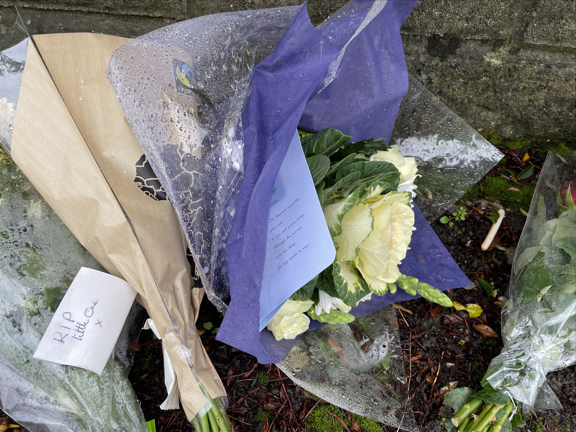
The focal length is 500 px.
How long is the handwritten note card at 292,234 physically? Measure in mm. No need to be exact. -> I'd say 187 millimetres.
